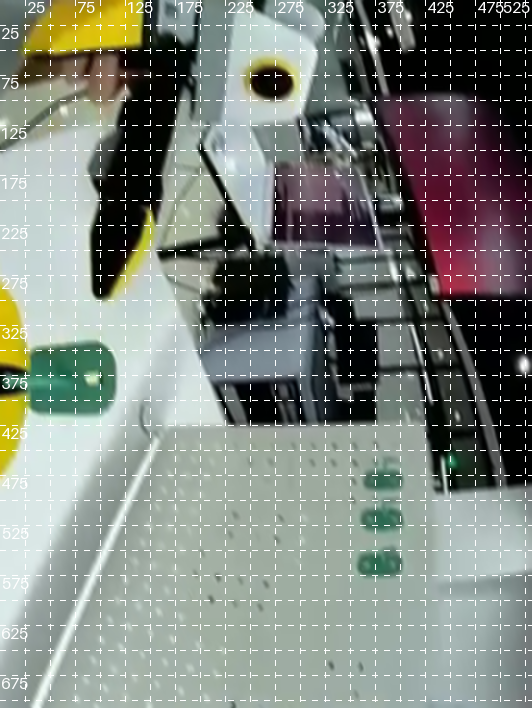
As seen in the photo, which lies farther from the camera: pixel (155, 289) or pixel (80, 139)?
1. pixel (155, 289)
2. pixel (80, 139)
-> 1. pixel (155, 289)
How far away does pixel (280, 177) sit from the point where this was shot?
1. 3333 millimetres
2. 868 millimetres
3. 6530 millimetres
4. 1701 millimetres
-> 2. 868 millimetres
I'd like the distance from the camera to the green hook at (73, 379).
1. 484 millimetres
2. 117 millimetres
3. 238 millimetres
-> 2. 117 millimetres
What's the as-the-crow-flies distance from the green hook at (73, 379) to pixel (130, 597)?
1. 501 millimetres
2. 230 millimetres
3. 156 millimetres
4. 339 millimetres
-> 4. 339 millimetres
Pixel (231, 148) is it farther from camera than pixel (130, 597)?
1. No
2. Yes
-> 2. Yes
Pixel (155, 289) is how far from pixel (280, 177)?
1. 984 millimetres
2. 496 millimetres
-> 2. 496 millimetres
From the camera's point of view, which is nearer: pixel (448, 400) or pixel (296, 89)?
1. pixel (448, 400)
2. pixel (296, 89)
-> 2. pixel (296, 89)
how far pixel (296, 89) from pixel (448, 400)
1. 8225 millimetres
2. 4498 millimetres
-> 2. 4498 millimetres
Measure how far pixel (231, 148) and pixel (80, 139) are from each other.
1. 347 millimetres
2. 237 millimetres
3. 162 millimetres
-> 1. 347 millimetres
